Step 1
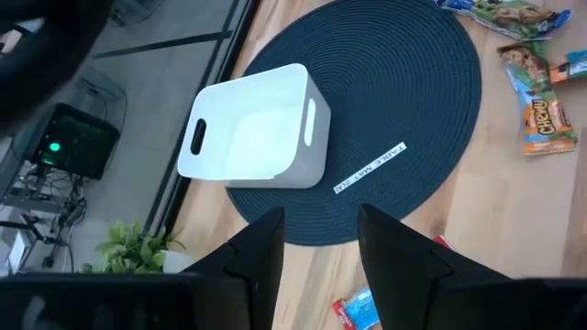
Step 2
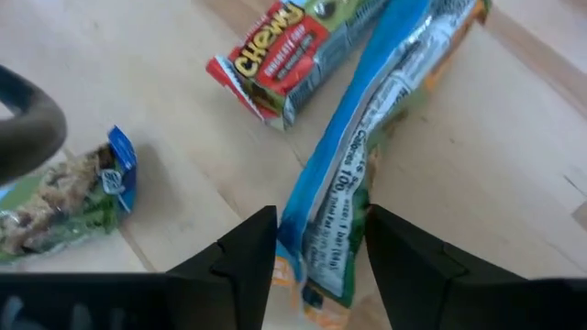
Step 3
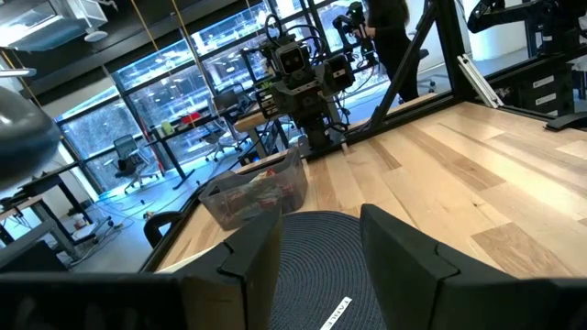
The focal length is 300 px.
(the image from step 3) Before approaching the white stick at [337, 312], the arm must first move 32 millimetres to the right and 189 millimetres down.
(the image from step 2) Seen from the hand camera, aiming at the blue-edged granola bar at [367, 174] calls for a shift up.
